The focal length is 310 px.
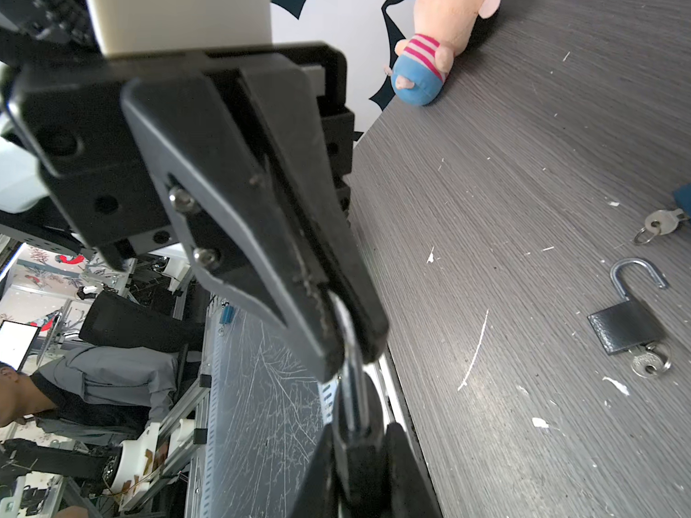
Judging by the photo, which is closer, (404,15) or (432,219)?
(432,219)

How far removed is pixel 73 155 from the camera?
3.31 inches

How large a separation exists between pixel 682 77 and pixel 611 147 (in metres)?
0.06

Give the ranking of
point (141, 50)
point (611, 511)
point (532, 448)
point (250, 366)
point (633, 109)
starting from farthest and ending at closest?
point (250, 366) → point (633, 109) → point (532, 448) → point (611, 511) → point (141, 50)

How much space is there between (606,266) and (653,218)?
4.3 centimetres

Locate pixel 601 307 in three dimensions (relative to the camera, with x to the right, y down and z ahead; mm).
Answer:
(199, 36, 227)

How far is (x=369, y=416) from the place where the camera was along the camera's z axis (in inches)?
2.85

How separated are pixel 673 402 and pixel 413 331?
0.22 meters

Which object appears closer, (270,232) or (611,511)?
(270,232)

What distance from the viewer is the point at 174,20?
0.295 ft

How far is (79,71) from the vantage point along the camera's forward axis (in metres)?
0.08

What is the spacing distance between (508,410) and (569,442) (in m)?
0.05

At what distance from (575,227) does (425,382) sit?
7.88 inches

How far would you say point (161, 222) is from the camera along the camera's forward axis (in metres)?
0.11

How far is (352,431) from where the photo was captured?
7.2cm

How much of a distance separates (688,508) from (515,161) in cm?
28.4

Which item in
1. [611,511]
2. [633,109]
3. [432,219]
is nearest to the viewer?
[611,511]

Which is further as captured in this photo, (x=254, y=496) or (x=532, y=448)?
(x=254, y=496)

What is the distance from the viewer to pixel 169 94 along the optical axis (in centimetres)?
7.8

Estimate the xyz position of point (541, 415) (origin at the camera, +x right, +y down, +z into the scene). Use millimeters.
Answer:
(156, 117, 235)

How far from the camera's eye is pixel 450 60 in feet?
1.35

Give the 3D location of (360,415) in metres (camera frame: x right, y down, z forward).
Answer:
(0.004, 0.034, 0.071)

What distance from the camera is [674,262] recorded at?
8.02 inches
